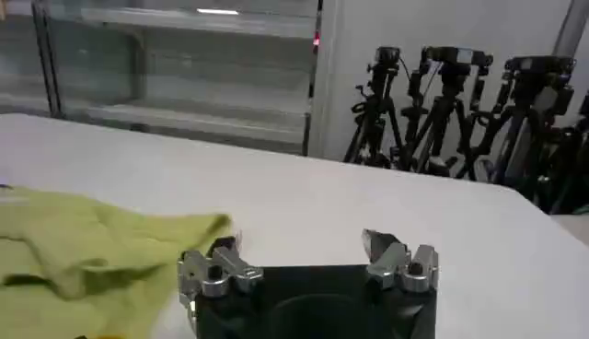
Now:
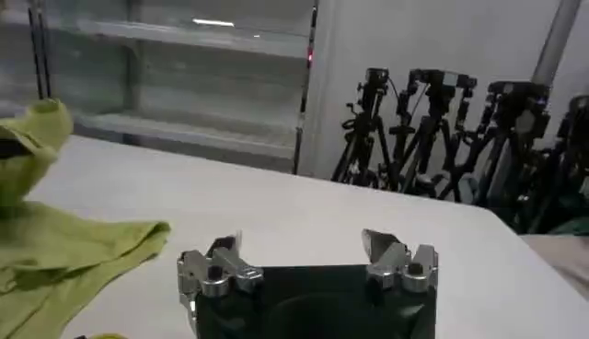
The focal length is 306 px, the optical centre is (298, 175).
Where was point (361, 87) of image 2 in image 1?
[370, 68]
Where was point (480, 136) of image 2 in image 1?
[497, 116]
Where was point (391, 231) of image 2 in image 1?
[409, 212]
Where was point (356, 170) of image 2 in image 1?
[367, 154]
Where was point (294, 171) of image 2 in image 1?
[305, 157]
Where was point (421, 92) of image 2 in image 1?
[433, 71]
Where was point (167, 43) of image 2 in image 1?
[172, 31]
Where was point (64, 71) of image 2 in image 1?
[70, 63]
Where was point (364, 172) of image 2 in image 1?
[376, 156]
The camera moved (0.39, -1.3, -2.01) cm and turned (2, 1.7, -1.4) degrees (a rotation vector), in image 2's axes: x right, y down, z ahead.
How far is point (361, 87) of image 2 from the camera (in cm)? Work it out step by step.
Same point in image 1: (370, 68)
Lens distortion: small
With the camera's turn undone = (370, 68) rotated by (-2, -1.7, 1.4) degrees = (362, 82)
Disparity in y = 82 - 87 = -5 px, too small to triangulate
Depth by eye ~ 119.8 cm
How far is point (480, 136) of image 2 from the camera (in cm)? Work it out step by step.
Same point in image 1: (497, 116)
Lens distortion: small
With the camera's turn undone = (497, 116) rotated by (-2, -1.7, 1.4) degrees = (484, 133)
Disparity in x = 484 - 480 = 4 px, too small to triangulate
Depth by eye ~ 130.8 cm
